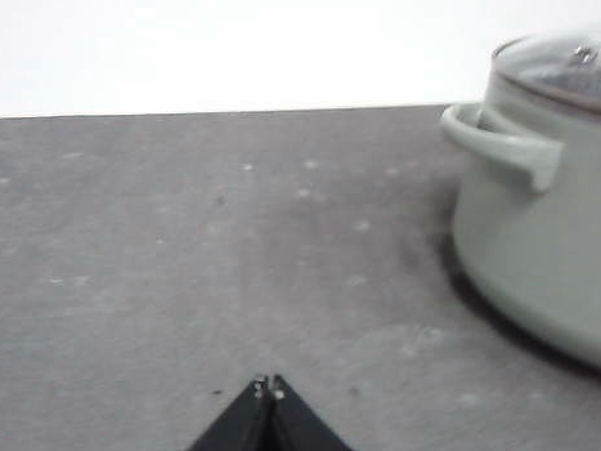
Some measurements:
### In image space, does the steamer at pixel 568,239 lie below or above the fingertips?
above

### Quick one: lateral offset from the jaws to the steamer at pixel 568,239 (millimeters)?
right: 144 millimeters

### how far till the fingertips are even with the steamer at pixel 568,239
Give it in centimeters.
15.6 centimeters

